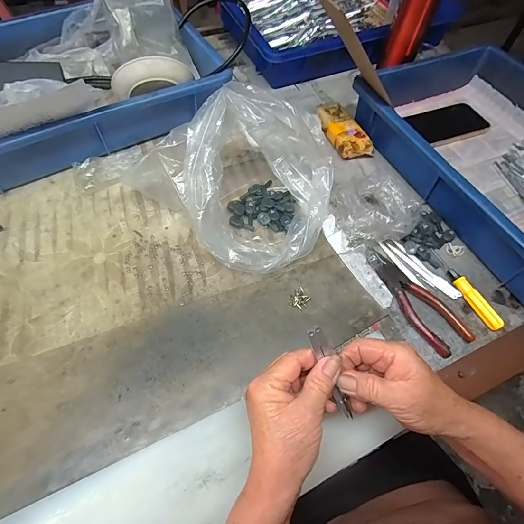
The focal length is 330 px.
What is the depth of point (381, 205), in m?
0.42
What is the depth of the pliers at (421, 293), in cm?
40.0
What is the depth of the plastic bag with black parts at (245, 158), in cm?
42.3
